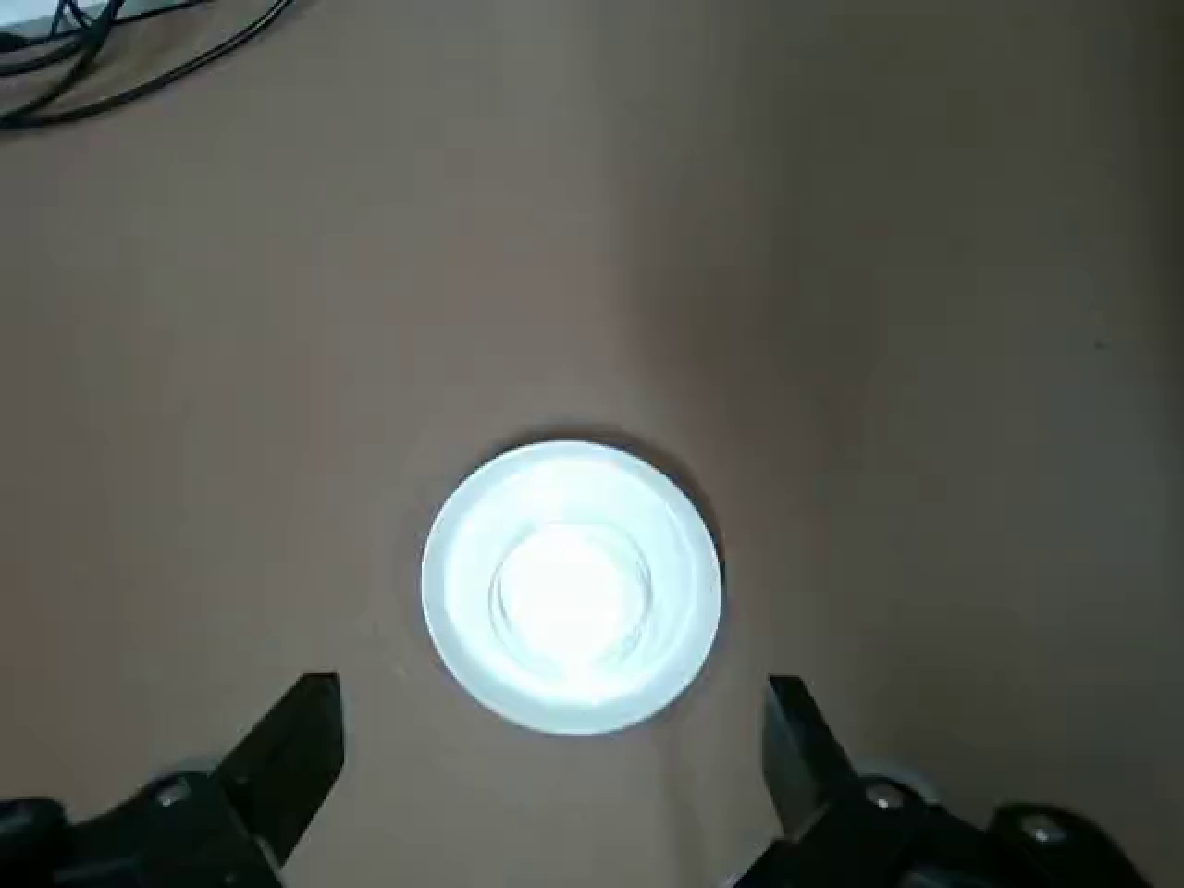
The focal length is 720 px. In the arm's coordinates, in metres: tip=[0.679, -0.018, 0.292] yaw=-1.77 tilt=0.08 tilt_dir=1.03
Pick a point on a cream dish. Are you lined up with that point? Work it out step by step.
Cream dish: at (572, 583)
Spot straight below the gripper: (625, 491)
Error right in the picture: about -0.034 m
Error up in the picture: about -0.060 m
Picture right, in the arm's axes = (cos(yaw), sin(yaw)) = (cos(-1.77), sin(-1.77)) = (-0.198, -0.980)
Picture up, in the arm's axes = (-sin(yaw), cos(yaw)) = (0.980, -0.198)
Move = error right * picture right + error up * picture up = -0.034 * (-0.198, -0.980) + (-0.060) * (0.980, -0.198) = (-0.052, 0.045) m
New position = tip + move = (0.679, -0.018) + (-0.052, 0.045) = (0.627, 0.027) m
Distance to move = sqrt((-0.052)^2 + 0.045^2) = 0.069 m
Lined up (within 0.02 m)? 0.069 >= 0.02, so no
